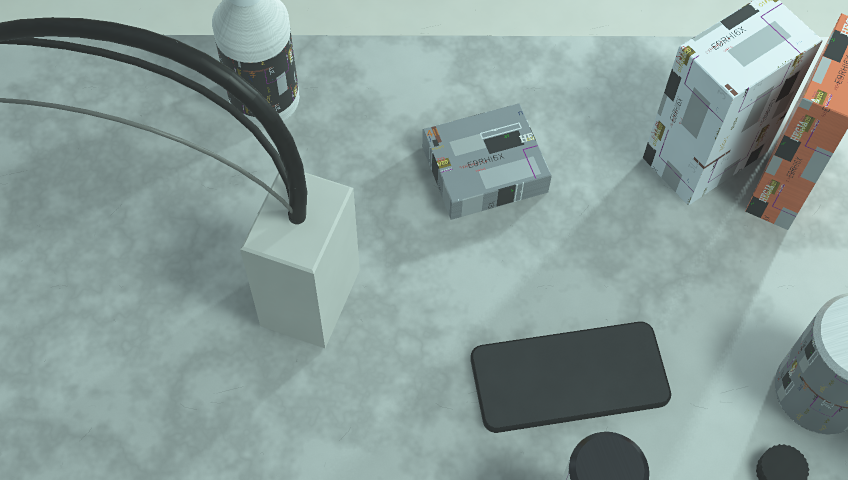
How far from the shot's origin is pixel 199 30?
194.5 cm

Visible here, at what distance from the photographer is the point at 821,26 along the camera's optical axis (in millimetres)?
1966

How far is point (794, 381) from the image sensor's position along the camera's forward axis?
0.895m

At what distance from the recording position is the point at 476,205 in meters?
1.005

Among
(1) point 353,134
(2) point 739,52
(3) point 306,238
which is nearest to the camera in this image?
(3) point 306,238

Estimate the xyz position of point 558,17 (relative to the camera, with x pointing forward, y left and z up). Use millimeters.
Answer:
(1968, -225, 372)

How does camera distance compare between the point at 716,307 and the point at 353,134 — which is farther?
the point at 353,134

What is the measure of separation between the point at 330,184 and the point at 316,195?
0.045ft

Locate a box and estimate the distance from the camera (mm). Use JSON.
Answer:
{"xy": [485, 161], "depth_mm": 1007}

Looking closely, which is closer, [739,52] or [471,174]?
[739,52]

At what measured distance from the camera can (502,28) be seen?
195.5cm

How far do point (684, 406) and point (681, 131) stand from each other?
0.734ft

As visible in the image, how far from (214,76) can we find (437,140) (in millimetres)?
320

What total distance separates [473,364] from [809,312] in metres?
0.285

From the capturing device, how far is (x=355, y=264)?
0.963 m

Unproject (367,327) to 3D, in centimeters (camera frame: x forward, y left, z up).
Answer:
(96.4, 4.6, -7.2)

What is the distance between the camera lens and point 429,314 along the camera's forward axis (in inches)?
38.20

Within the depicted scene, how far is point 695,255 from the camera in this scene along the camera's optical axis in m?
1.000
